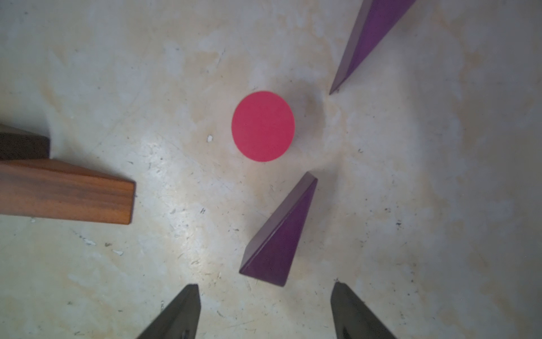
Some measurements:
end-effector offset to the pink cylinder at (262, 126) (cm; count left and down and forward as positive)	(+0.3, -6.9, +2.9)
distance camera to the purple wedge at (279, 232) (cm)	10.5
TCP lateral offset to the brown wedge at (67, 191) (cm; positive means left)	+12.6
the purple wedge at (279, 232) lateral displacement (cm; positive means left)	-0.6
